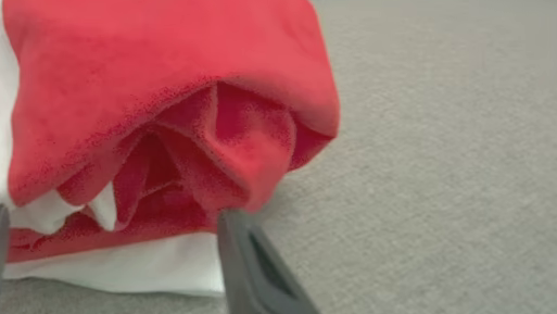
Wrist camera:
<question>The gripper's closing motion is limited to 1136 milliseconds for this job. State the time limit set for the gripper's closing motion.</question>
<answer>1136 milliseconds</answer>
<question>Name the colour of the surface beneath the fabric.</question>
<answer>The surface is grey.</answer>
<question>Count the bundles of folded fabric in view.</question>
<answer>There is one bundle of folded fabric.</answer>
<question>How far does the camera sit from pixel <418, 199>, in centimeters?</question>
<answer>24.5 cm</answer>
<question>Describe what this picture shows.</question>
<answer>A bundle of folded red and white fabric lies on a grey, textured surface, with a dark gripper finger reaching in at the bottom edge.</answer>
